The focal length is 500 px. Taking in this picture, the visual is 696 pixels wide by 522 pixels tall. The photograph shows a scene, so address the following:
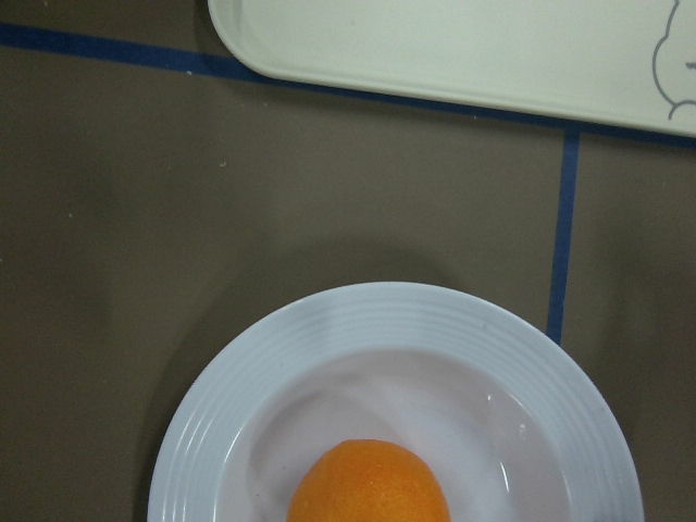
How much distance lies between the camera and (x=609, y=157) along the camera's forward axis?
0.308 meters

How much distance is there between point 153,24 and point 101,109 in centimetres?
4.9

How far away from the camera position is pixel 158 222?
254mm

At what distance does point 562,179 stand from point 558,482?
6.74 inches

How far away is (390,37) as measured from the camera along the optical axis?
272 mm

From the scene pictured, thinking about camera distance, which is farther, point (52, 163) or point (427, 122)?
point (427, 122)

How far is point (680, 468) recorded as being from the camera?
1.089 feet

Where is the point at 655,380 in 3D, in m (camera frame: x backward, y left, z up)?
(-0.324, -0.198, -0.075)

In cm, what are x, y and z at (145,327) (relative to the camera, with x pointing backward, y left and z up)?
(-25.5, 10.2, -3.3)

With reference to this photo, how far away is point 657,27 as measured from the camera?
0.309m

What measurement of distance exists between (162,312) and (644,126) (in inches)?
11.92

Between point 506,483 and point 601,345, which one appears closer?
point 506,483

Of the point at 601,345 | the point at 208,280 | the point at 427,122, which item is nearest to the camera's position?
the point at 208,280

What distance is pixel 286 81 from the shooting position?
263 mm

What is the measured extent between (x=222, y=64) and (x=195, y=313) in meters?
0.128

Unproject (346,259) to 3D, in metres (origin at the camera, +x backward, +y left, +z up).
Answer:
(-0.276, 0.001, 0.002)

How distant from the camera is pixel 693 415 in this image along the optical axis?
33.2 centimetres

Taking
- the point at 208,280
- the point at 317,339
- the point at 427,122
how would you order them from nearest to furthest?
the point at 317,339 → the point at 208,280 → the point at 427,122

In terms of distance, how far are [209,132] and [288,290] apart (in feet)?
0.300

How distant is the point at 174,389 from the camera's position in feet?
0.850

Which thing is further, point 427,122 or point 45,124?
point 427,122

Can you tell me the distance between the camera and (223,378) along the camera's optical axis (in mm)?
231

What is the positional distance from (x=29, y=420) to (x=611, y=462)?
0.299m
